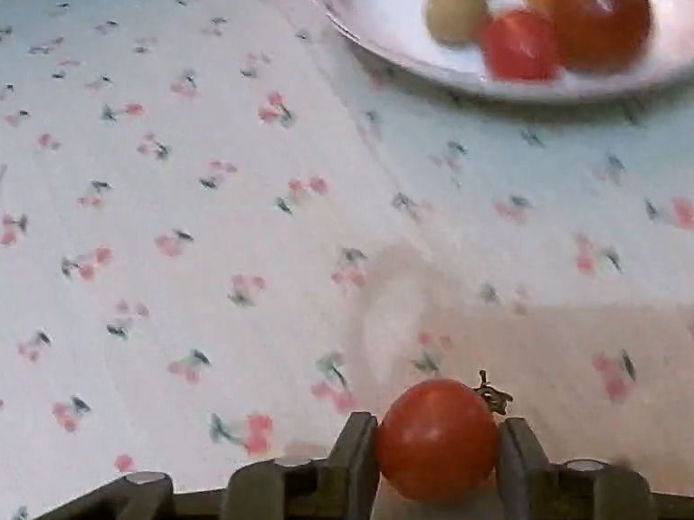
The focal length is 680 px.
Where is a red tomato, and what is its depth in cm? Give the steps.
Location: (437, 439)
Opposite edges: (424, 501), (453, 379)
Size in the image = √((453 − 424)² + (501 − 379)²) = 125 px
Real size ≈ 2.7 cm
Distance from the camera = focal length × real size ÷ size in the image = 680 × 2.7 ÷ 125 = 14.7 cm
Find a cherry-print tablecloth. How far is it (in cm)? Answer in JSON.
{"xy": [116, 209], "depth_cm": 21.8}
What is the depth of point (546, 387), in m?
0.183
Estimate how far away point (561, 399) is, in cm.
18.2
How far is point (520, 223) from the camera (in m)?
0.216
